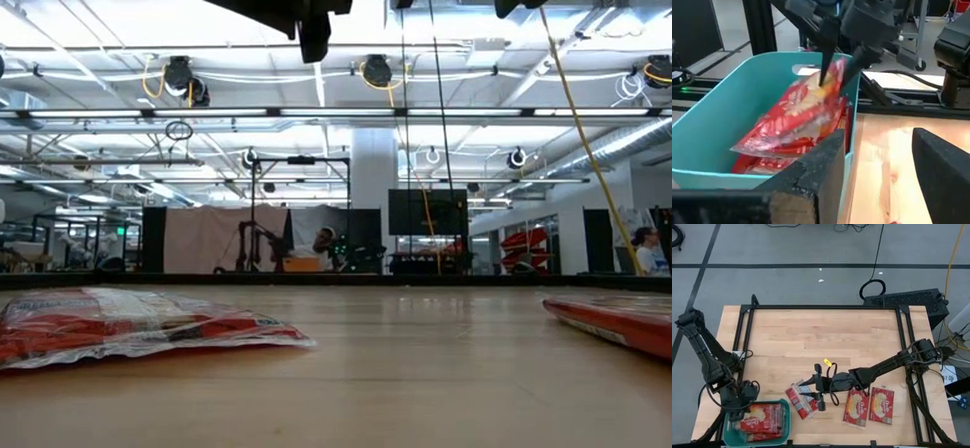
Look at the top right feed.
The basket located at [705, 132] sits 26 centimetres from the gripper's fingertips.
